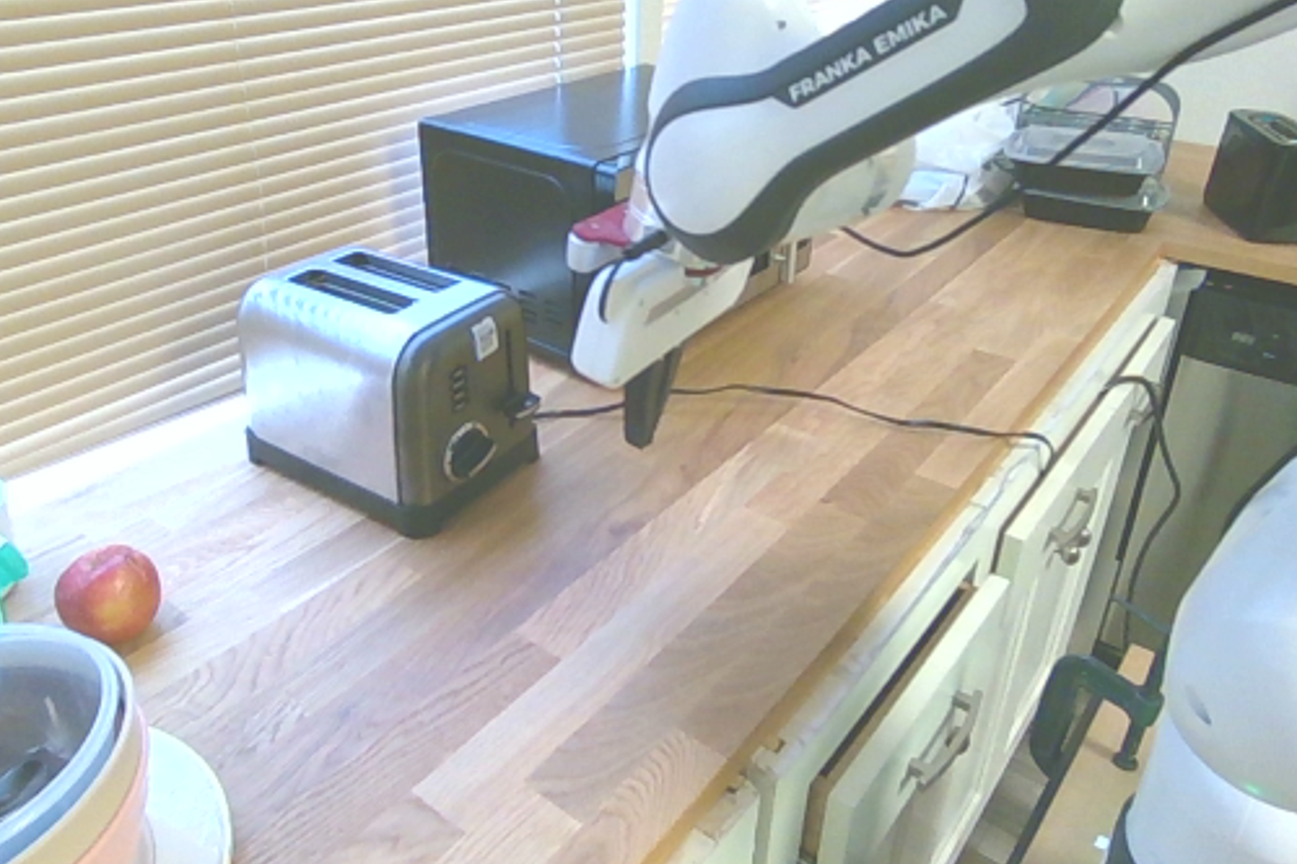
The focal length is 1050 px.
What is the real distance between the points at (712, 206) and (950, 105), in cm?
12.8
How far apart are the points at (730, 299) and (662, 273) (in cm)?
13.9
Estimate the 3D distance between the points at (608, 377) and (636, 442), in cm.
13.9
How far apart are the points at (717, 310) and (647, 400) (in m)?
0.089
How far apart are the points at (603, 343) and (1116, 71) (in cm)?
33.1
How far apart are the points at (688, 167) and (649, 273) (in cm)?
14.3
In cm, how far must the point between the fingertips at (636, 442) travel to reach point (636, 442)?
1.0
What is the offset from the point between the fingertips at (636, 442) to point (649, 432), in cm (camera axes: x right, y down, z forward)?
0.9, -0.9, -1.6
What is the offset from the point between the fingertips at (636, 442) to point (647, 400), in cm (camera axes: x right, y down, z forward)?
0.6, -3.4, -4.0
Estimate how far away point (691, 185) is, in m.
0.548
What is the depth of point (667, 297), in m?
0.713
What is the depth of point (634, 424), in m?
0.803
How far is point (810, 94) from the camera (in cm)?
50.5
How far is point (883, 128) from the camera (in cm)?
49.0
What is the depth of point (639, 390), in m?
0.781
